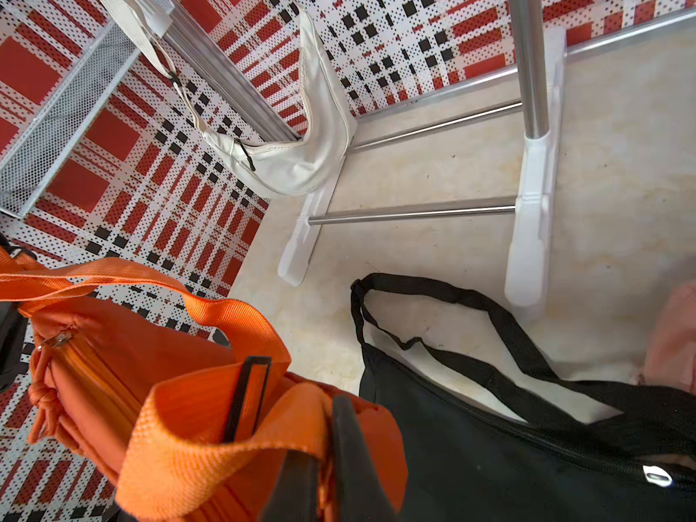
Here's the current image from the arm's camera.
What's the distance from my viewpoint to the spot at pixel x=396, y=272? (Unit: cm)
Depth: 45.8 centimeters.
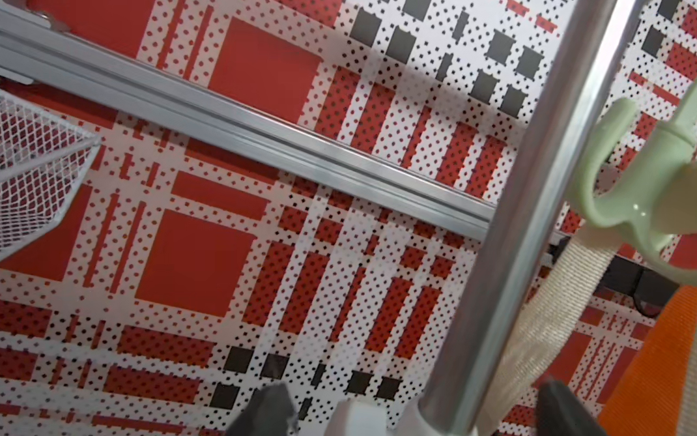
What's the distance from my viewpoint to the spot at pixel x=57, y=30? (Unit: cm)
Depth: 28.1 centimeters.
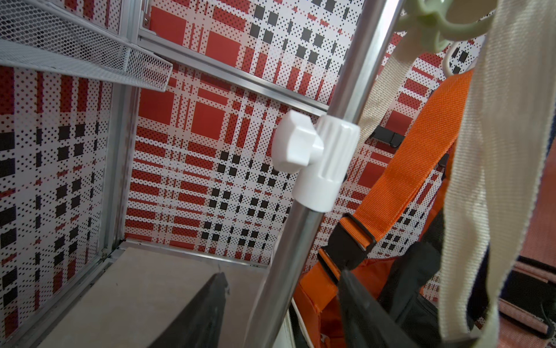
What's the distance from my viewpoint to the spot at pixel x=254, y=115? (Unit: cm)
Depth: 48.6 centimeters.
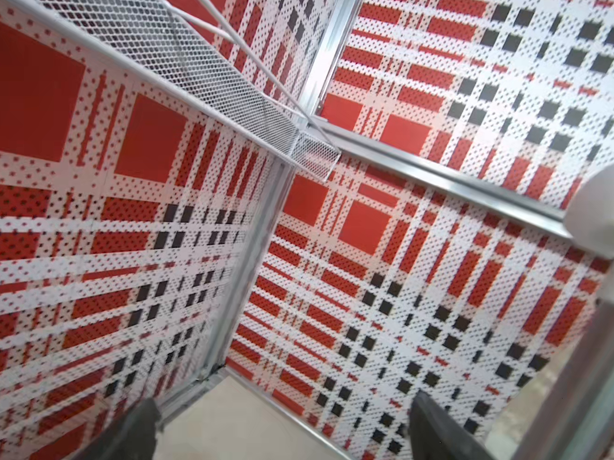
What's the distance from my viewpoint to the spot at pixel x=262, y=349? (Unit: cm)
Depth: 61.1 centimeters.
